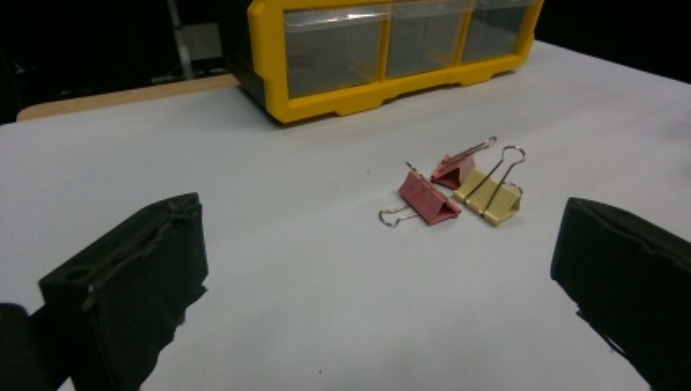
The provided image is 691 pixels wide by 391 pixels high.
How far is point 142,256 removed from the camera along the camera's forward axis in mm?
65

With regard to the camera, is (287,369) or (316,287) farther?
(316,287)

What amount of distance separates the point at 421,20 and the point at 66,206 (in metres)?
0.373

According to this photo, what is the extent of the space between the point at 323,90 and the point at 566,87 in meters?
0.349

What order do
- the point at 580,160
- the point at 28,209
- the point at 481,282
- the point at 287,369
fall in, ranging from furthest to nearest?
the point at 580,160, the point at 28,209, the point at 481,282, the point at 287,369

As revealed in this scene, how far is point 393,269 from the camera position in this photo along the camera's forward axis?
0.227m

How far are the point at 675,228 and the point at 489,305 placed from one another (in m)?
0.182

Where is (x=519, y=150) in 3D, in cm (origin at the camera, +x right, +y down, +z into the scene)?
(17.1, -4.5, 34.7)

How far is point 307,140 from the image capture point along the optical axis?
1.124 ft

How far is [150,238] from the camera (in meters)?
0.070

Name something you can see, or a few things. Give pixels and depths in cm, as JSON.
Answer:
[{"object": "pink clip", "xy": [427, 199], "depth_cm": 25.7}, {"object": "yellow clip", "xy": [488, 197], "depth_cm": 26.2}]

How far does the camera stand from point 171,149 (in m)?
0.321

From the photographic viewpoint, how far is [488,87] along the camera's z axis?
47.1cm

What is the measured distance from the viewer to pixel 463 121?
39.0 cm

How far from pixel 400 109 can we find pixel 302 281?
0.840 feet

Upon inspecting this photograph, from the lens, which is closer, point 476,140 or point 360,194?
point 360,194

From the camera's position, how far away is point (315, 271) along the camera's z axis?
0.223 meters

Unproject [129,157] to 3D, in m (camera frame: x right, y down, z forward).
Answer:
(-0.189, -0.034, 0.307)
